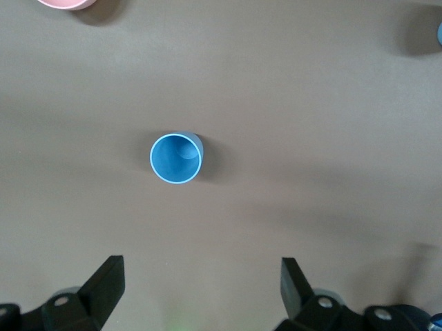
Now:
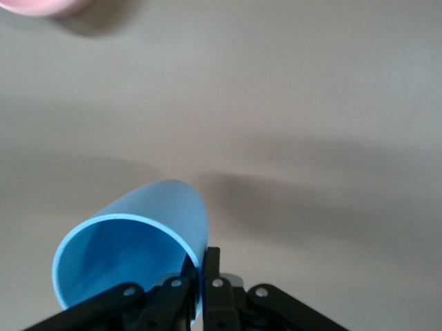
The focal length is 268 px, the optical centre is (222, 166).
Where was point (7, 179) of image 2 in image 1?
[29, 119]
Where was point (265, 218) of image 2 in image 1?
[204, 153]
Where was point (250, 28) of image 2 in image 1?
[195, 26]
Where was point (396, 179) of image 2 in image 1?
[287, 128]
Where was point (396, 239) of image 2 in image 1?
[290, 170]
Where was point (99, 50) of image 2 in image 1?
[99, 34]
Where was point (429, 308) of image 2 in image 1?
[313, 220]
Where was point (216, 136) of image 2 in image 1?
[173, 95]
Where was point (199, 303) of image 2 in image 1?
on the gripper
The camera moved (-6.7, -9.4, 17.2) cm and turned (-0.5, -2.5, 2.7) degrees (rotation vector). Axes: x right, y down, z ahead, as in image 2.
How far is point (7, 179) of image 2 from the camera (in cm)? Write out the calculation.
Match in image 1: (29, 119)
Lens distortion: small
Corrected for the turn = (29, 119) rotated by (0.5, 2.5, -2.7) degrees = (44, 127)
Disparity in y = 127 - 179 = -52 px
Pixels from centre = 127 - 166 = -39 px
Depth = (focal length * move down - pixels from centre * move ahead) / disparity = (268 * (-9.4) - (-39) * 17.2) / (-52) = (-2519.2 - (-670.8)) / (-52) = -1848.4 / (-52) = 35.5 cm
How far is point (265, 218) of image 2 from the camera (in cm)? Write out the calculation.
Match in image 1: (204, 153)
Lens distortion: small
Corrected for the turn = (204, 153) rotated by (0.5, 2.5, -2.7) degrees = (215, 151)
Disparity in y = 151 - 218 = -67 px
Pixels from centre = 151 - 166 = -15 px
Depth = (focal length * move down - pixels from centre * move ahead) / disparity = (268 * (-9.4) - (-15) * 17.2) / (-67) = (-2519.2 - (-258)) / (-67) = -2261.2 / (-67) = 33.7 cm
